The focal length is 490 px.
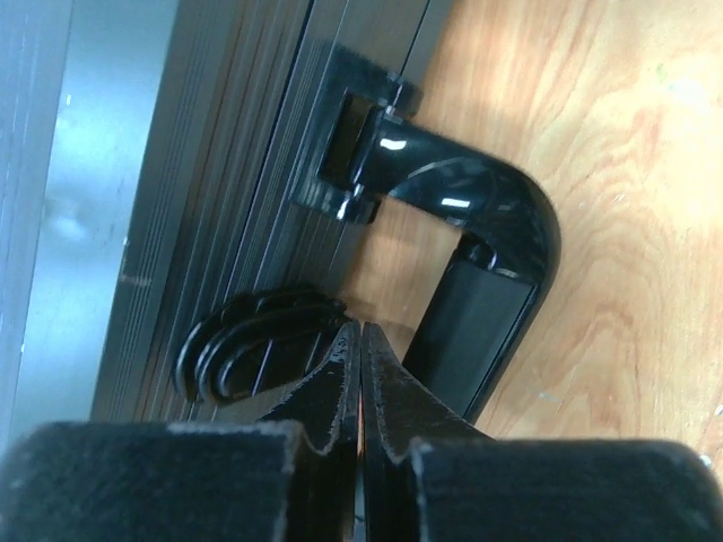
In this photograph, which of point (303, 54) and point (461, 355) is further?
point (461, 355)

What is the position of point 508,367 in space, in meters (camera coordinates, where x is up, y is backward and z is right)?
(-0.028, -0.142, 0.043)

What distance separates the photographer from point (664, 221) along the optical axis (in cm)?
11.8

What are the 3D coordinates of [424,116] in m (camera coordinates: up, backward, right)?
(0.047, -0.150, 0.019)

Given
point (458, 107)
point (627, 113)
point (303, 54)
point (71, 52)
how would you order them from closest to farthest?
point (71, 52) < point (303, 54) < point (627, 113) < point (458, 107)

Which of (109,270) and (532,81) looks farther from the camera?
(532,81)

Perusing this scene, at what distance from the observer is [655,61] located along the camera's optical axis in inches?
4.56

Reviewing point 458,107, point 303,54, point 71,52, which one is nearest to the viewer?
point 71,52

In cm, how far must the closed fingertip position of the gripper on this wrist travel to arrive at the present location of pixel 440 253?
3.4

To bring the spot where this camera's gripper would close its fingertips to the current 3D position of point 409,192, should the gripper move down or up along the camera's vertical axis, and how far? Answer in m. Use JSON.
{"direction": "up", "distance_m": 0.037}

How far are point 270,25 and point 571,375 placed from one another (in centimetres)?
11.3

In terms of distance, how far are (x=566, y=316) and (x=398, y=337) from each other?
2.12 inches

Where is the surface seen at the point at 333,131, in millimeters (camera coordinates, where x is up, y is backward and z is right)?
(31, -110, -6)

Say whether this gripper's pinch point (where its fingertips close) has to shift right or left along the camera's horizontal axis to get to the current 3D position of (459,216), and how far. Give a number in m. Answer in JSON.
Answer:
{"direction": "right", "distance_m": 0.022}

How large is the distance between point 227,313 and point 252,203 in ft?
0.09

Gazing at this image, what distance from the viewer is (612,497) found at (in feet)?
0.10

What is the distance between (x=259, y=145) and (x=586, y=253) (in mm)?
88

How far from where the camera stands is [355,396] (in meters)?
0.09

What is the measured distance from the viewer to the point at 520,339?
12.9cm

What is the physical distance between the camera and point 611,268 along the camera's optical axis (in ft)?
0.41

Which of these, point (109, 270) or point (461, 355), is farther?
point (461, 355)

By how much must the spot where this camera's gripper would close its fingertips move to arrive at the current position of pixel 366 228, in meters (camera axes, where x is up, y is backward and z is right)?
(0.033, -0.016, 0.001)

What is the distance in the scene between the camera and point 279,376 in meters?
0.13

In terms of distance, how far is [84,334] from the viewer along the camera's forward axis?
9.5cm

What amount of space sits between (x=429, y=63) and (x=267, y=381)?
0.342ft

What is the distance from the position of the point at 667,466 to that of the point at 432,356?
0.325 feet

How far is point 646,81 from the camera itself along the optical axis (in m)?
0.12
